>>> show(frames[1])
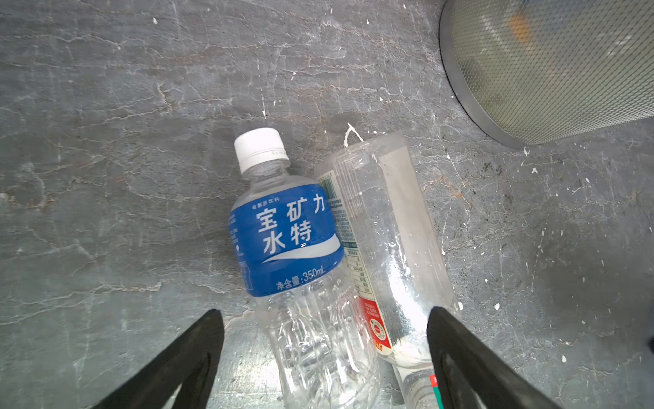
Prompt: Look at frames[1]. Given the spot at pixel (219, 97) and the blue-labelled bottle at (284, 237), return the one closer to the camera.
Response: blue-labelled bottle at (284, 237)

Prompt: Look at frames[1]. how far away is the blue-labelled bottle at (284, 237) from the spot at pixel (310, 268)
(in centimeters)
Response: 2.0

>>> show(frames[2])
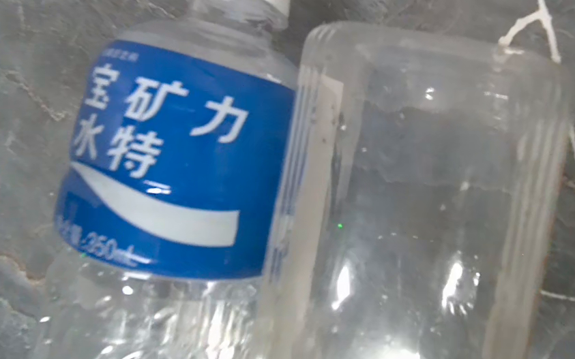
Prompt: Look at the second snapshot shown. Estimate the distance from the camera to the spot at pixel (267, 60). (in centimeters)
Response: 12.0

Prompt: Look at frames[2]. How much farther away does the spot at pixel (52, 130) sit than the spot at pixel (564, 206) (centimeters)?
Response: 7.2

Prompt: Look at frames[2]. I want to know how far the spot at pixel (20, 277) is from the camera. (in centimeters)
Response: 20.8

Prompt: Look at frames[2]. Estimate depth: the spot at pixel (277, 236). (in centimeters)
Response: 10.9

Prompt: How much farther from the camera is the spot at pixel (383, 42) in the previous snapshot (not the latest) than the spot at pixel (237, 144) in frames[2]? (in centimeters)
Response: 12.9

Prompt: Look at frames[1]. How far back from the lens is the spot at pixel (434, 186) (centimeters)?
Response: 23.5

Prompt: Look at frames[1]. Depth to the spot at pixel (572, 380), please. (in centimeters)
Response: 25.6

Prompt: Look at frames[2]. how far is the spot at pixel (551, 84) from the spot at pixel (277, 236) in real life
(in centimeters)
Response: 9.3

